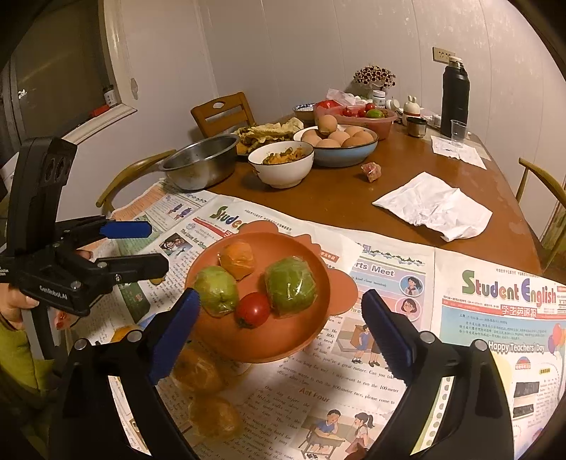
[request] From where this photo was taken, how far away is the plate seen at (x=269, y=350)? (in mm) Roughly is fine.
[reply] Roughly 161 millimeters from the viewpoint.
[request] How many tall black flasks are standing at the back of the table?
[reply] Just one
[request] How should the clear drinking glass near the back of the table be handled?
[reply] Grip it gently around its sides and keep it upright, as it could break.
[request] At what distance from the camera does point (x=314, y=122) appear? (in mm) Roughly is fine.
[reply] Depth: 666 millimeters.
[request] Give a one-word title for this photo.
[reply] Tabletop
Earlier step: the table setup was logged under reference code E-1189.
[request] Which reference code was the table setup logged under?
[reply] E-1189
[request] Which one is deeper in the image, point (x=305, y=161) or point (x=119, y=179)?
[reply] Point (x=119, y=179) lies farther out.
